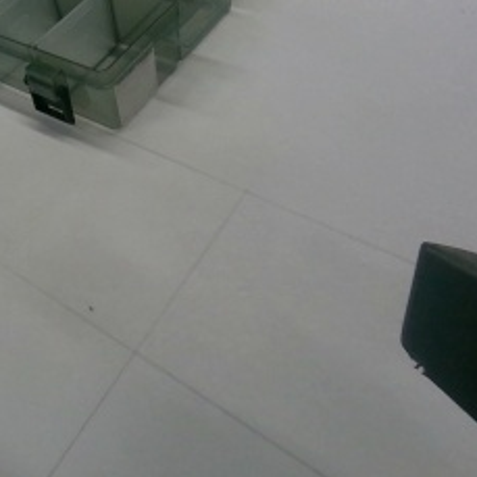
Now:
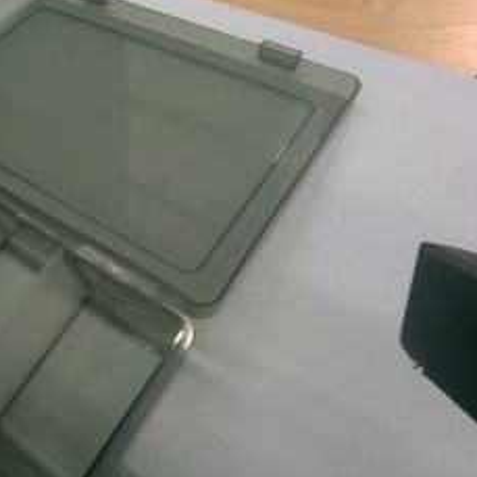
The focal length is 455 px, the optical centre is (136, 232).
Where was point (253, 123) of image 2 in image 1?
out of view
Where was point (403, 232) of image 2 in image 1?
out of view
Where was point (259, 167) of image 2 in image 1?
out of view
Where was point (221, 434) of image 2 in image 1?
[252, 36]
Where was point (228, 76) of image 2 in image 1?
out of view
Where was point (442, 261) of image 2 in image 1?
on the gripper
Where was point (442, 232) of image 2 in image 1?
out of view
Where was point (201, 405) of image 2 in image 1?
[239, 27]
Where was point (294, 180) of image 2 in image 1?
out of view
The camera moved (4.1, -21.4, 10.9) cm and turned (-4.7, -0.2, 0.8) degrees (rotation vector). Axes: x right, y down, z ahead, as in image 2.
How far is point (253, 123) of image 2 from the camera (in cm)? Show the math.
Same point in image 1: out of view, so can't triangulate
Depth ≈ 21.4 cm
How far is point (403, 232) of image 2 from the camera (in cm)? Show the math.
Same point in image 1: out of view, so can't triangulate
Depth ≈ 17.9 cm
